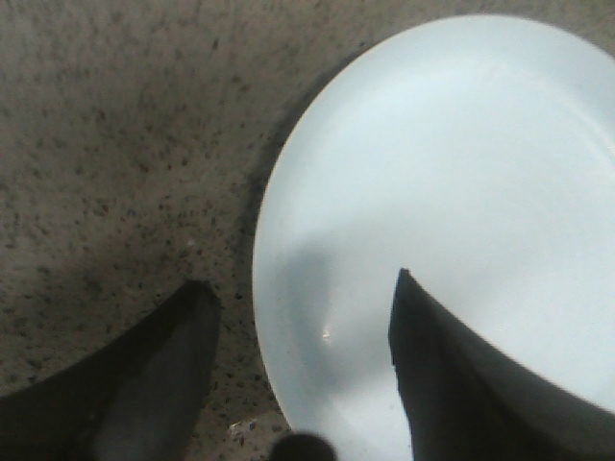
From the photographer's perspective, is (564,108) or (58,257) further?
(564,108)

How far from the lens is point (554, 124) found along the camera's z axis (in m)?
0.194

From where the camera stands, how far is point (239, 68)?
0.566ft

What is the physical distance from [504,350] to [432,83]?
0.345 ft

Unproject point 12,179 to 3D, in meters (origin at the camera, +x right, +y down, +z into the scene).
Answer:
(-0.095, -0.010, 0.152)

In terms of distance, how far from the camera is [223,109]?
17.0 centimetres

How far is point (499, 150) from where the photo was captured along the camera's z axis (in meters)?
0.190

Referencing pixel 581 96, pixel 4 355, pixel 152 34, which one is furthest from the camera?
pixel 581 96

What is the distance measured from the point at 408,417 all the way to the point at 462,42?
0.133 metres

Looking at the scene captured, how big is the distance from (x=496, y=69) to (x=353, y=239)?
0.087 meters

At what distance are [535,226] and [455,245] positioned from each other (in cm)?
3.7

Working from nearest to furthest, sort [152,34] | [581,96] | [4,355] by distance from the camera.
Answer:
[4,355], [152,34], [581,96]

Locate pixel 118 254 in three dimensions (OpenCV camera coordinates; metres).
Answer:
(-0.063, 0.015, 0.156)

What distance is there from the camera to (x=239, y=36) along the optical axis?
17.4 centimetres

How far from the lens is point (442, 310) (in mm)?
102

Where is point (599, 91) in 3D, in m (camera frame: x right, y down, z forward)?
(0.115, -0.047, 0.188)

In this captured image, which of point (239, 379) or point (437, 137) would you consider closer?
point (239, 379)

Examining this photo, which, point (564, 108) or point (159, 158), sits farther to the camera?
point (564, 108)

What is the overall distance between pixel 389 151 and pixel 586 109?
8.5cm

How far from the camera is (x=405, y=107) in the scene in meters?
0.178

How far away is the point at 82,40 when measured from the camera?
0.529 ft

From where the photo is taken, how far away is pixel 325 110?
16.0 centimetres

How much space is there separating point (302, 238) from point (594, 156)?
5.04 inches
